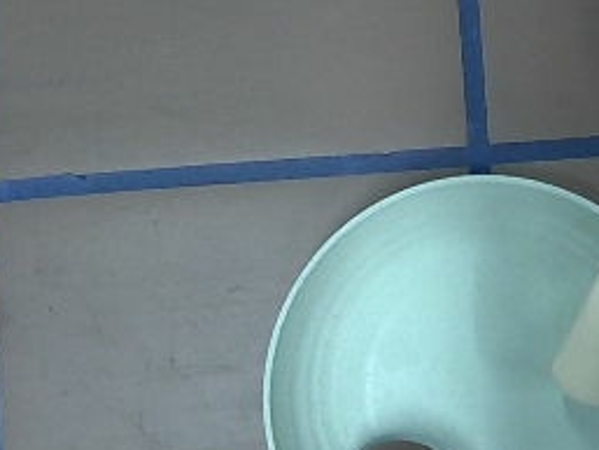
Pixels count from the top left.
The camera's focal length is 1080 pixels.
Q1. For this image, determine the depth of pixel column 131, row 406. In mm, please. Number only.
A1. 534

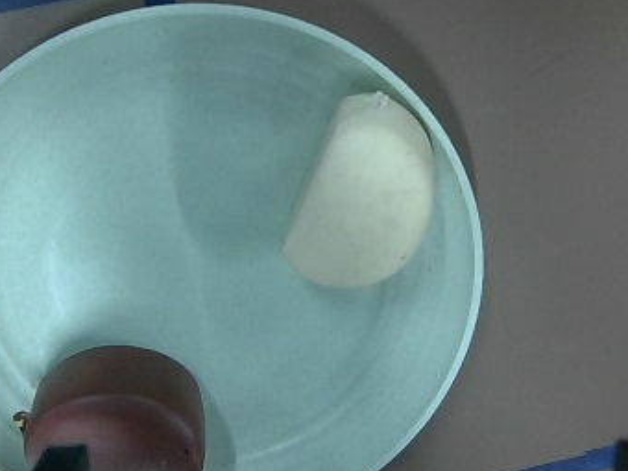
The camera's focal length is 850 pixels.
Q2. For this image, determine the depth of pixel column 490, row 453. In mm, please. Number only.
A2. 372

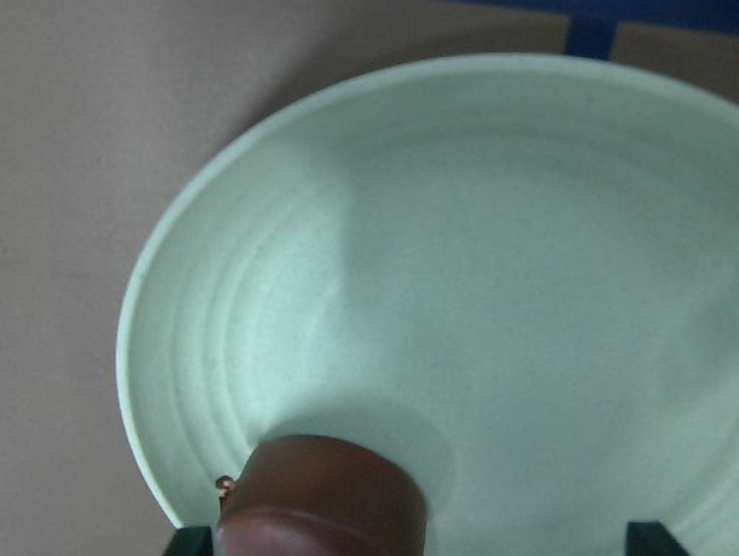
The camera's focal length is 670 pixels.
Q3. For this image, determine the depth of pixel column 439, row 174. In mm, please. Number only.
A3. 163

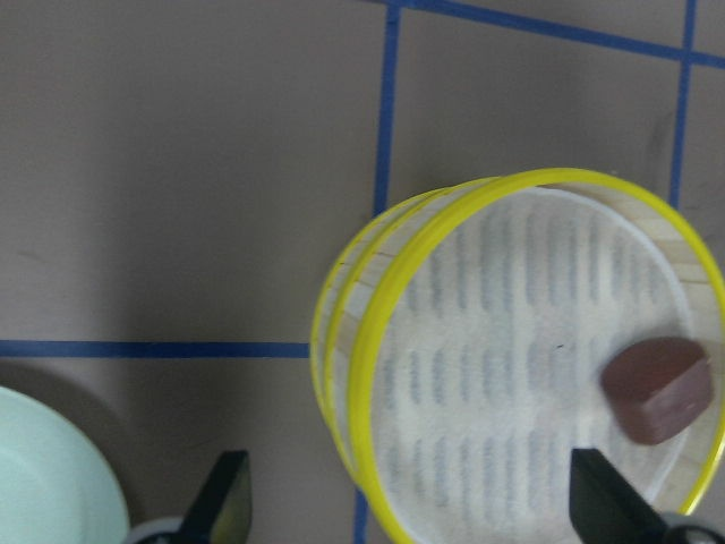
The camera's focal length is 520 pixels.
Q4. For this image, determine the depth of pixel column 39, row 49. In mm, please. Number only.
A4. 301

